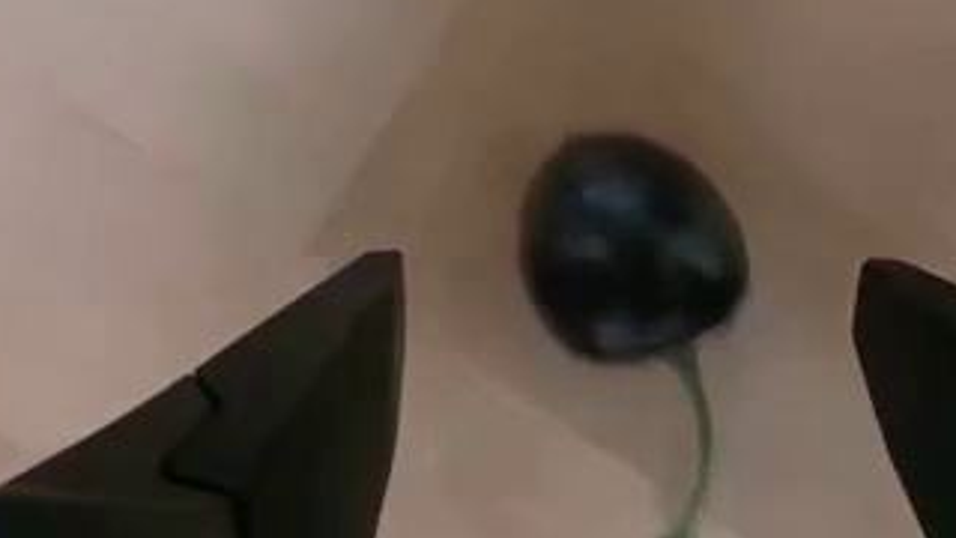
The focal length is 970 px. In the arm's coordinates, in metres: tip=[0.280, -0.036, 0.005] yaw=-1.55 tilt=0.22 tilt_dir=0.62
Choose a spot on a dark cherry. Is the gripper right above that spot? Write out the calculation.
Dark cherry: pixel (631, 252)
Going straight down, the gripper lands at: (621, 282)
Gap right in the picture ≈ 0.001 m
Gap up in the picture ≈ 0.004 m
Picture right, in the arm's axes = (cos(yaw), sin(yaw)) = (cos(-1.55), sin(-1.55)) = (0.021, -1.000)
Picture up, in the arm's axes = (-sin(yaw), cos(yaw)) = (1.000, 0.021)
Move = gap right × picture right + gap up × picture up = 0.001 × (0.021, -1.000) + 0.004 × (1.000, 0.021) = (0.004, -0.001) m
Goal = tip + move = (0.280, -0.036) + (0.004, -0.001) = (0.284, -0.037) m
Length of the move = √(0.004² + (-0.001)²) = 0.004 m
Lined up (within 0.02 m)? 0.004 < 0.02, so yes
